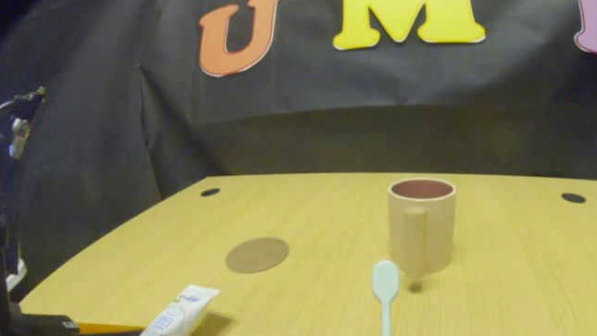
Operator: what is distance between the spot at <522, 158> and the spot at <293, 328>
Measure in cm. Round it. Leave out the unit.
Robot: 60
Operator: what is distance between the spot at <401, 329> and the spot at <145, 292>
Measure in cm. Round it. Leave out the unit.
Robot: 33
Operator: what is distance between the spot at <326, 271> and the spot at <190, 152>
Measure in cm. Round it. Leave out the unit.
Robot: 72
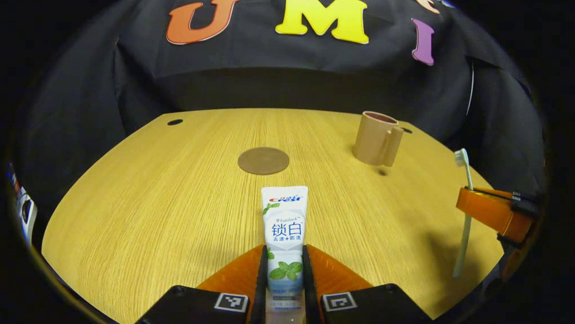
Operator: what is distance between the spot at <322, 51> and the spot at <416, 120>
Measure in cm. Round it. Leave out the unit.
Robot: 51
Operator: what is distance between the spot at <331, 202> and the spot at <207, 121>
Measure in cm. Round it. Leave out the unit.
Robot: 43
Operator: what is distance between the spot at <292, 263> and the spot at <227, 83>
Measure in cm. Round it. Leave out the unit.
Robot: 61
